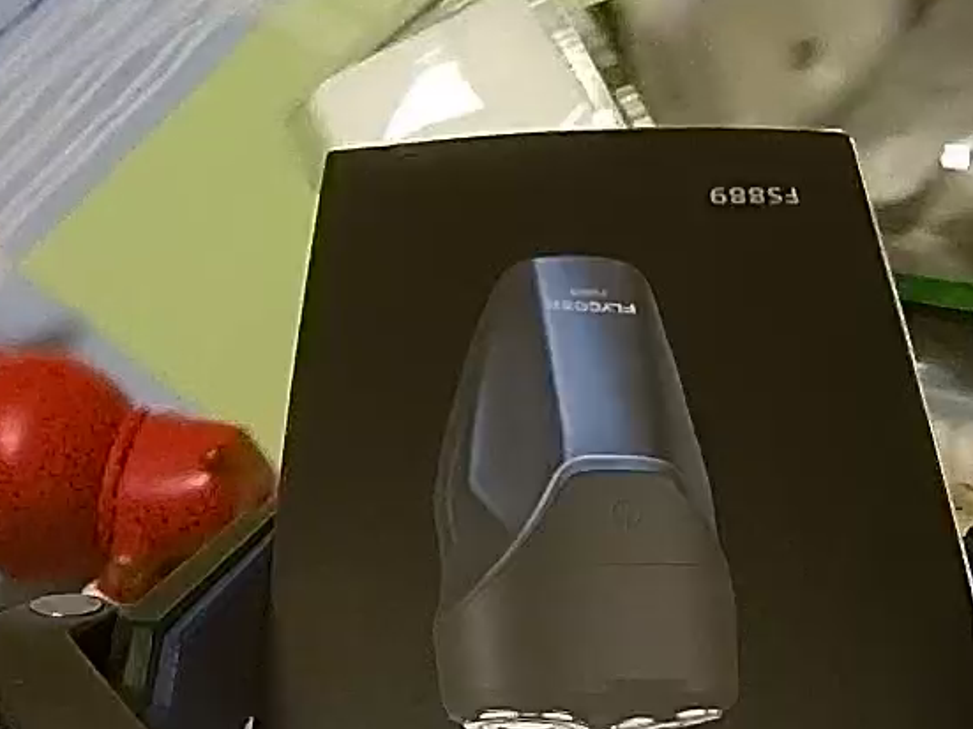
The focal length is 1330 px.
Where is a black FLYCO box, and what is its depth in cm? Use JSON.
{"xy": [626, 606], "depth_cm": 9.4}
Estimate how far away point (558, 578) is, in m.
0.10
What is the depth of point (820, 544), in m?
0.10
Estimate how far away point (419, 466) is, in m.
0.11
